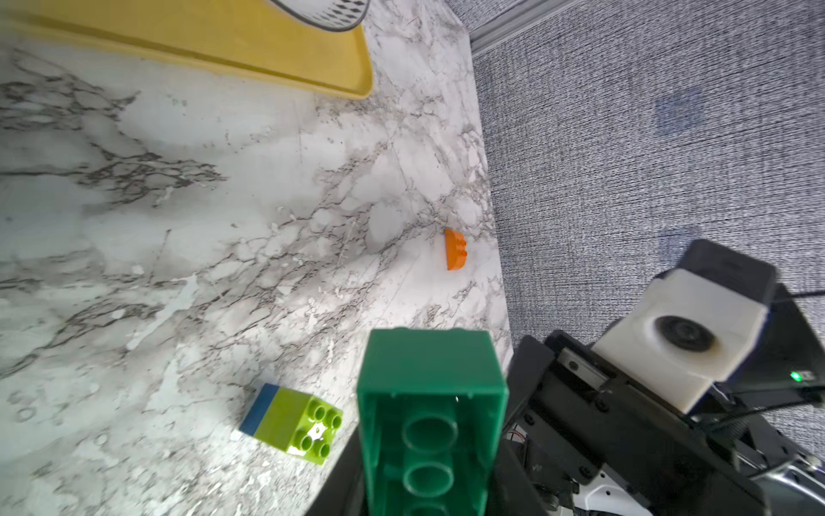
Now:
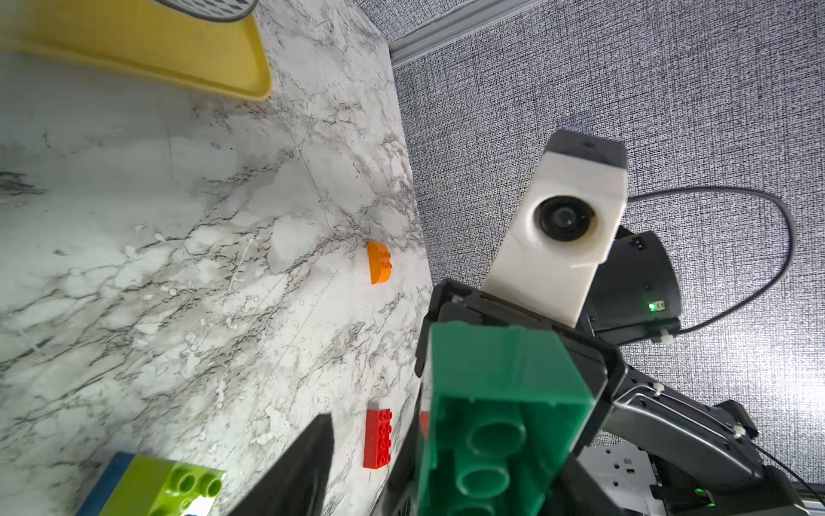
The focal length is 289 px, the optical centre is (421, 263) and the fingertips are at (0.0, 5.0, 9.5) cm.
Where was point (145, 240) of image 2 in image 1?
[283, 219]
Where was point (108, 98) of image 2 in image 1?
[262, 103]
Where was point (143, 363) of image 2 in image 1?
[281, 317]
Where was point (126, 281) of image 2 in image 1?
[271, 250]
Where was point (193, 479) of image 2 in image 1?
[323, 410]
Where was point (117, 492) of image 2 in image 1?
[268, 412]
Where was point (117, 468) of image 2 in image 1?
[267, 395]
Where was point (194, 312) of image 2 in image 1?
[313, 280]
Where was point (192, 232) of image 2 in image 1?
[314, 214]
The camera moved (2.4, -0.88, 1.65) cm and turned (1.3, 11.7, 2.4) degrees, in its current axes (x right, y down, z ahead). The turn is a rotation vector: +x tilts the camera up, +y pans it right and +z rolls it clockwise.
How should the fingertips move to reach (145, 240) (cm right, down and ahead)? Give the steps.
Match in image 1: (283, 219)
Lens distortion: small
Corrected for the turn = (283, 219) rotated by (-1.3, -11.7, -2.4) degrees = (200, 228)
Parallax in x = 200 − 145 = 55 px
Pixels from centre = 200 − 421 = -221 px
Depth = (focal length × move right − pixels from centre × move ahead) / parallax = (289 × 2.4 − (-221) × 1.65) / 55 = (693.6 − (-364.65)) / 55 = 1058.25 / 55 = 19.2 cm
Right of the camera ≈ -18.5 cm
Down from the camera ≈ -1.4 cm
From the fingertips = (right, down, depth) − fingertips = (-18.5, -1.4, 19.2) − (0.0, 5.0, 9.5) = (-18.5, -6.4, 9.7) cm
If I closed now, would that point be between the fingertips? no
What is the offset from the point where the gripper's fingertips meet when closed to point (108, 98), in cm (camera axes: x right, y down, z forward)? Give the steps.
Match in image 1: (262, 103)
Lens distortion: small
Corrected for the turn = (262, 103) rotated by (-1.3, -11.7, -2.4) degrees = (169, 97)
Parallax in x = 169 − 108 = 61 px
Pixels from centre = 169 − 421 = -252 px
Depth = (focal length × move right − pixels from centre × move ahead) / parallax = (289 × 2.4 − (-252) × 1.65) / 61 = (693.6 − (-415.8)) / 61 = 1109.4 / 61 = 18.2 cm
Right of the camera ≈ -19.7 cm
Down from the camera ≈ -9.8 cm
From the fingertips = (right, down, depth) − fingertips = (-19.7, -9.8, 18.2) − (0.0, 5.0, 9.5) = (-19.7, -14.8, 8.7) cm
If I closed now, would that point be between the fingertips? no
